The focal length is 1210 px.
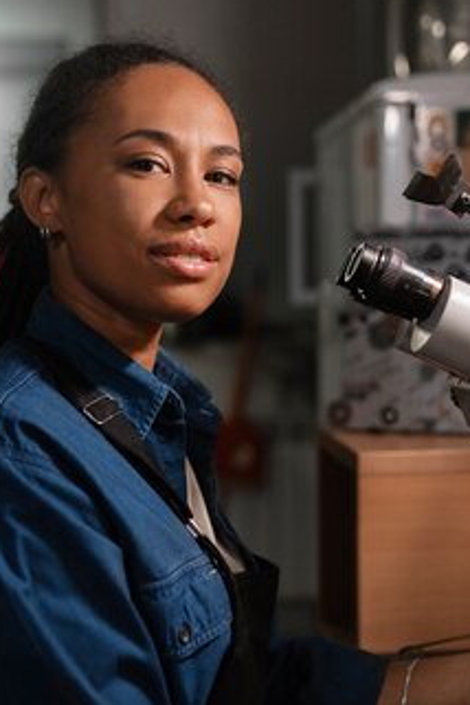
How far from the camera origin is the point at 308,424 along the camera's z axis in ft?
12.2

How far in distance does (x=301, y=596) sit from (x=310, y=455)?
419 millimetres

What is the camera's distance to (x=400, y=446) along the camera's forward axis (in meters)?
1.47

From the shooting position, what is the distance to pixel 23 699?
0.82 meters

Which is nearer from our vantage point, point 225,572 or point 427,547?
point 225,572

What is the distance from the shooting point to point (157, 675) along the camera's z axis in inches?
34.5

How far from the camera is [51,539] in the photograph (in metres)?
0.87

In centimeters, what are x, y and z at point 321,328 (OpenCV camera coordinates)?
(18, -5, 250)

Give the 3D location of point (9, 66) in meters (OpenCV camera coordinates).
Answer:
(-0.74, -0.94, 4.00)

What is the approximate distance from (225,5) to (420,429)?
9.11 feet

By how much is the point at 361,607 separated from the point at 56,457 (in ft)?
1.96

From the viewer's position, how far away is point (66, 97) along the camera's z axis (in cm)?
107

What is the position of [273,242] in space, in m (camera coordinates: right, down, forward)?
(0.13, -0.37, 4.03)

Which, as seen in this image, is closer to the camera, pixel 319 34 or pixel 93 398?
pixel 93 398

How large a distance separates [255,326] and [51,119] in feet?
8.88

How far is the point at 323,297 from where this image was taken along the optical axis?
2423 mm

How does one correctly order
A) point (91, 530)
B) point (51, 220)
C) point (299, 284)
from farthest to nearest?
point (299, 284), point (51, 220), point (91, 530)

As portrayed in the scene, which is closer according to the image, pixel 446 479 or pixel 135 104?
pixel 135 104

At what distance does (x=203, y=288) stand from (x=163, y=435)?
0.16m

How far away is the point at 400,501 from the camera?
141cm

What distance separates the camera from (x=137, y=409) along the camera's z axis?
41.8 inches

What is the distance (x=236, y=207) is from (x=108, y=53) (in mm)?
184

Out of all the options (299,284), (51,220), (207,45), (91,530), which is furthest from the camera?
(207,45)
